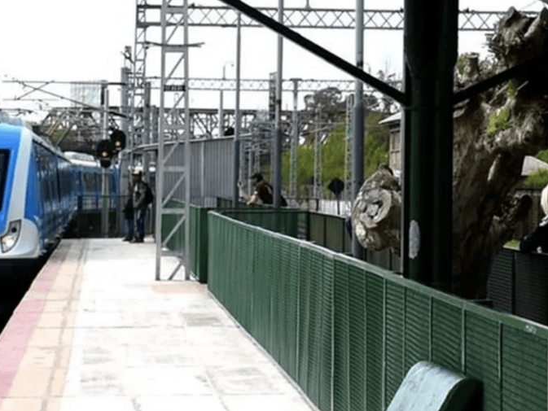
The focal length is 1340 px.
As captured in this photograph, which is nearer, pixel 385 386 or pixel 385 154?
pixel 385 386

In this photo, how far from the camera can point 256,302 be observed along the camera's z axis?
14.0 metres

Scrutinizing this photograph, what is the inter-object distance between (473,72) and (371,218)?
4.87 ft

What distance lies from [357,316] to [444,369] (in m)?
2.26

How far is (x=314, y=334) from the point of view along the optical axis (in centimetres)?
1012

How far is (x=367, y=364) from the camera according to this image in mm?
8201

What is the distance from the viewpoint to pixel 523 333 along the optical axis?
5.20 metres

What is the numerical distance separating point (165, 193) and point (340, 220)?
41.9ft

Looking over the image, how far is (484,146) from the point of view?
10.6 m

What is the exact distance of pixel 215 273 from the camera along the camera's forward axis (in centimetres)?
1925

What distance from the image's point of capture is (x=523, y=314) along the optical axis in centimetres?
958

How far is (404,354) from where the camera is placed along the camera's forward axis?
7.24 metres

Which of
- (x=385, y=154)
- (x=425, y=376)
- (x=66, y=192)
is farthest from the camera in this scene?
(x=385, y=154)

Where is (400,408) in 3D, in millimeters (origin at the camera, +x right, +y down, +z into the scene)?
(621, 998, 6631)

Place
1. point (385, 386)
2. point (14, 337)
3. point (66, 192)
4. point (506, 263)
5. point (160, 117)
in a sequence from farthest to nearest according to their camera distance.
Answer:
point (66, 192) > point (160, 117) > point (14, 337) > point (506, 263) > point (385, 386)

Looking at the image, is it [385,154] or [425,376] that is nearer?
[425,376]

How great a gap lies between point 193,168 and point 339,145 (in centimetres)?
4553

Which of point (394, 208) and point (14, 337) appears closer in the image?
point (394, 208)

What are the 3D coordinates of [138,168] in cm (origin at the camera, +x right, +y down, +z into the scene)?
(-485, -134, 4774)

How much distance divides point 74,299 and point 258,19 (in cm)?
1245

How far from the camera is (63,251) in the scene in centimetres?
3145

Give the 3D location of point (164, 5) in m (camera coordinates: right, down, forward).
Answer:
(-1.72, -3.13, 20.98)

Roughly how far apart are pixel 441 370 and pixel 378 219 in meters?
4.52
